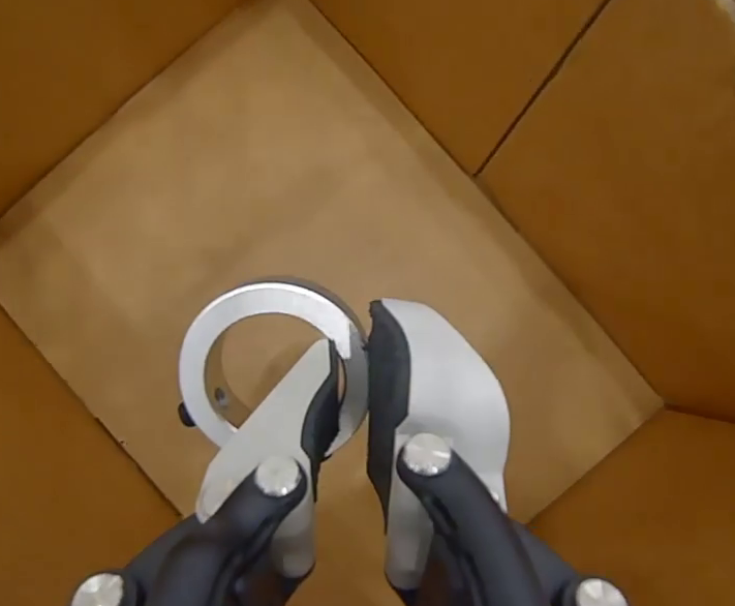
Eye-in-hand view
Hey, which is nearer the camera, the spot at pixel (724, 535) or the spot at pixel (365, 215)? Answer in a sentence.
The spot at pixel (724, 535) sits closer.
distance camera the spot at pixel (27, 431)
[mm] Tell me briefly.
About 187 mm from the camera.
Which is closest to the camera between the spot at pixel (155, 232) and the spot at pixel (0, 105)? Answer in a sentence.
The spot at pixel (0, 105) is closer.
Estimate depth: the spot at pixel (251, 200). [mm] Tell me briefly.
Around 241 mm.
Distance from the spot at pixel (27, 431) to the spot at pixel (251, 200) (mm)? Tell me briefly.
137 mm
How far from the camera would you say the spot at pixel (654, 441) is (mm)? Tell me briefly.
Depth: 221 mm.
